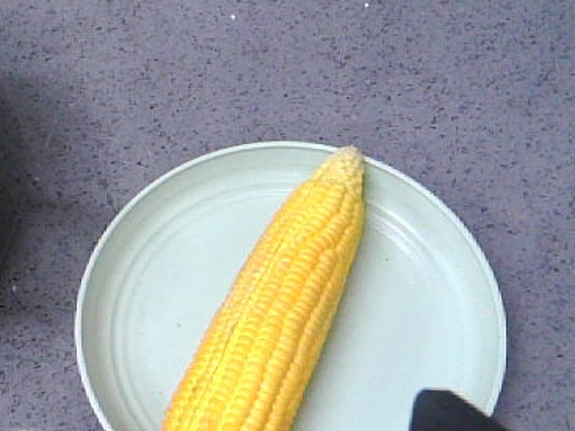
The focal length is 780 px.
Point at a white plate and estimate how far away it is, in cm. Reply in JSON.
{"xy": [420, 320], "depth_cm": 37.4}
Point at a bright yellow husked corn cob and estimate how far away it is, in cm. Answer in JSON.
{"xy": [240, 392], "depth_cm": 32.7}
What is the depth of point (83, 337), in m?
0.37
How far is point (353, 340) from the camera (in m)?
0.38
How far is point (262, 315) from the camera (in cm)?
34.3
